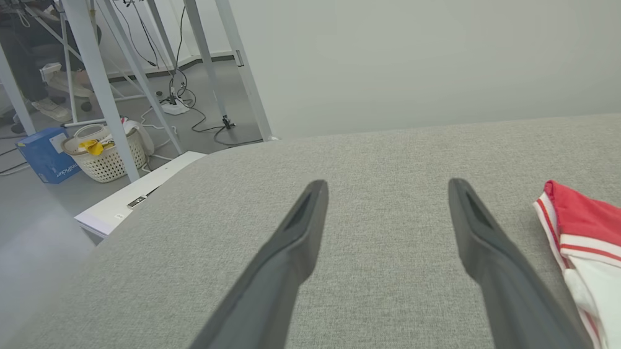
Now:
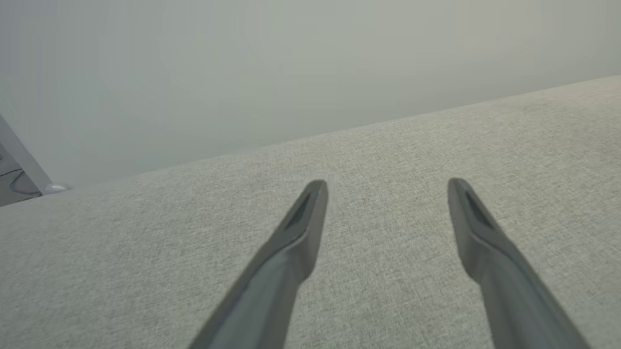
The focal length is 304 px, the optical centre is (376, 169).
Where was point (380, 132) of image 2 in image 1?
[525, 125]
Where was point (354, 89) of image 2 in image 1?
[497, 92]
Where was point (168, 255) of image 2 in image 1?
[403, 171]
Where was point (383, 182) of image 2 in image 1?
[529, 153]
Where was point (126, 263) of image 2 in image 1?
[380, 172]
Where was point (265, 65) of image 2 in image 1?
[435, 70]
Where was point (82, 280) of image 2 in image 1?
[360, 175]
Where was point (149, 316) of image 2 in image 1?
[403, 194]
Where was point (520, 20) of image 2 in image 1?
out of view
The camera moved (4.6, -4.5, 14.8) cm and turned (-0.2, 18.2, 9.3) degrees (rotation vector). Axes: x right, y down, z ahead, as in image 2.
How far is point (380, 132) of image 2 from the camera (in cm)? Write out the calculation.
Match in image 1: (525, 125)
Lens distortion: small
Without the rotation = (525, 125) rotated by (0.2, -18.2, -9.3) degrees = (411, 114)
Parallax in x = 411 - 380 = 31 px
Pixels from centre = 411 - 376 = 35 px
Depth = (focal length * move right - pixels from centre * move ahead) / parallax = (304 * 4.6 - 35 * 14.8) / 31 = (1398.4 - 518) / 31 = 880.4 / 31 = 28.4 cm
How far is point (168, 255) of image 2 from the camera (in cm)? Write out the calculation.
Match in image 1: (403, 171)
Lens distortion: small
Without the rotation = (403, 171) rotated by (0.2, -18.2, -9.3) degrees = (305, 173)
Parallax in x = 305 - 168 = 137 px
Pixels from centre = 305 - 376 = -71 px
Depth = (focal length * move right - pixels from centre * move ahead) / parallax = (304 * 4.6 - (-71) * 14.8) / 137 = (1398.4 - (-1050.8)) / 137 = 2449.2 / 137 = 17.9 cm
